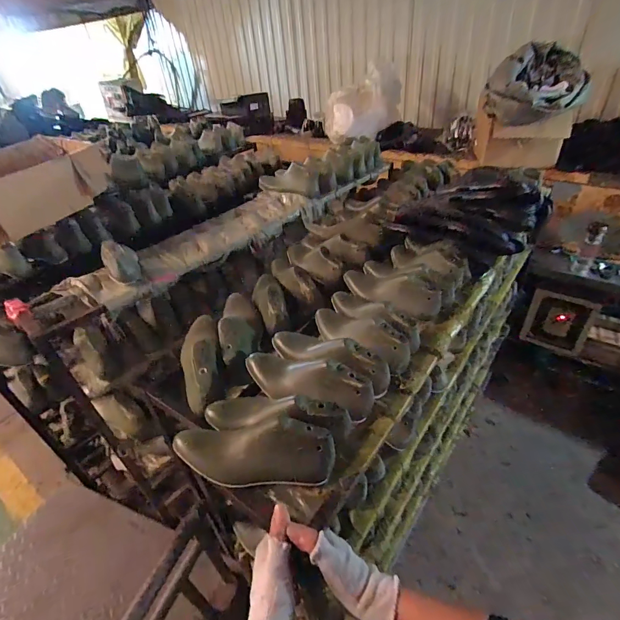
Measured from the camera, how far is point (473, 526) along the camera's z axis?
4.829 ft

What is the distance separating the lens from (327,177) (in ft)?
4.341

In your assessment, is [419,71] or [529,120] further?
[419,71]

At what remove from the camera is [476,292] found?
2.751ft

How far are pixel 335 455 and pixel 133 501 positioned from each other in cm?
128.0

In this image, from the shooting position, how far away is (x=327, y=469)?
521mm

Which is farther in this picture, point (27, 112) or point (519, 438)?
point (27, 112)

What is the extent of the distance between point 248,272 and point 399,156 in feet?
3.290

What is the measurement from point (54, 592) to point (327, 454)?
1.300 meters

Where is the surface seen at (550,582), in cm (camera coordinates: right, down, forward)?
(96.0, 108.8, 147.7)

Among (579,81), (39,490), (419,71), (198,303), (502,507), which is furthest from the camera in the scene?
(419,71)

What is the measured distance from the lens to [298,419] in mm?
529

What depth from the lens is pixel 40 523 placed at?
1.345 metres

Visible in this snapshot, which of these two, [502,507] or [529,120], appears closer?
[529,120]

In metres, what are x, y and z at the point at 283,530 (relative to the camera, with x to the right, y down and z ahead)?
(-0.033, 0.271, 0.456)

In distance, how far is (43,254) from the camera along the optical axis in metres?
1.180

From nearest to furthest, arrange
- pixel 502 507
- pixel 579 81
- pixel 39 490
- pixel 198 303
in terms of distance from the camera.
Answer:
pixel 198 303 → pixel 579 81 → pixel 502 507 → pixel 39 490

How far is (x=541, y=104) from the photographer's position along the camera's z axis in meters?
1.379

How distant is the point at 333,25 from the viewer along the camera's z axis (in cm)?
223.2

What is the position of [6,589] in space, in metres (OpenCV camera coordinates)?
(-0.966, 0.891, 1.179)

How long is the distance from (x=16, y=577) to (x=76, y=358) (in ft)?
2.590

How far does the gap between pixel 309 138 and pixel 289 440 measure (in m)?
2.096

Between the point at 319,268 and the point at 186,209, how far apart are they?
2.164ft
